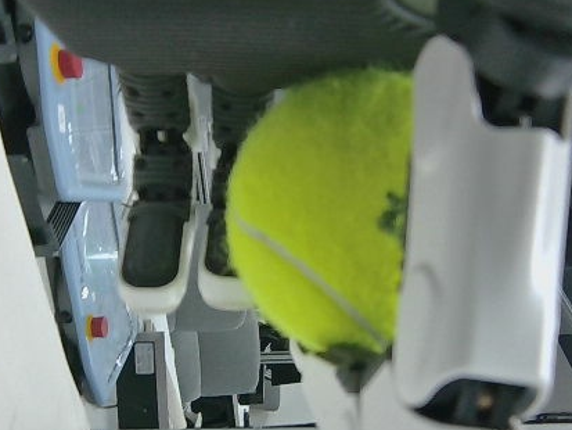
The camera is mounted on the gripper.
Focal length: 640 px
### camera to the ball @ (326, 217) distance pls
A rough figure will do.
112 mm

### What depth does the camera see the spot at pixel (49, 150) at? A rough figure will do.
573 mm

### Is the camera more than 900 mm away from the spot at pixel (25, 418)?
no

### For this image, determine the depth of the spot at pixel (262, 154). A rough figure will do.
116 mm

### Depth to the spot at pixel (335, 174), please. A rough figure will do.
112 mm

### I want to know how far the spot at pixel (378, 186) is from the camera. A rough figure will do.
111 mm

